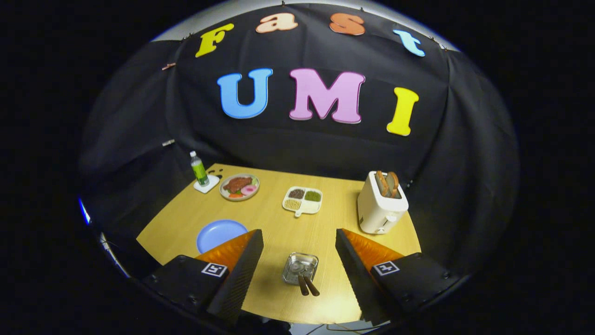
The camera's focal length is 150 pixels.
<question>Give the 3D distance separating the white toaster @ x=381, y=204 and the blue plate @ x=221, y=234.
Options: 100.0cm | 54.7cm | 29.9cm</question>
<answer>54.7cm</answer>
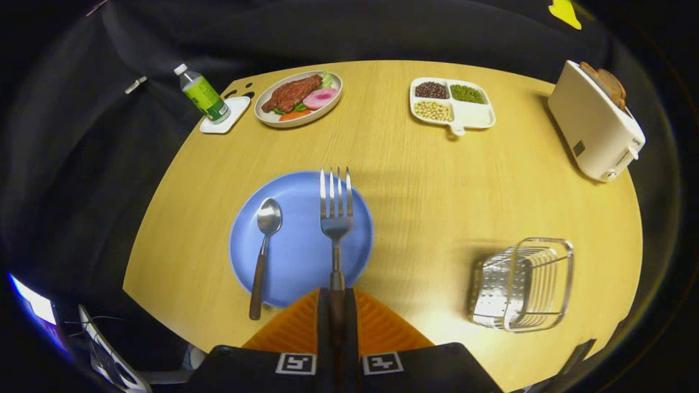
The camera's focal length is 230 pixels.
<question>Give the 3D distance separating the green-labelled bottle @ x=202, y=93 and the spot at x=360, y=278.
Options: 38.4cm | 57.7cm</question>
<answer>57.7cm</answer>
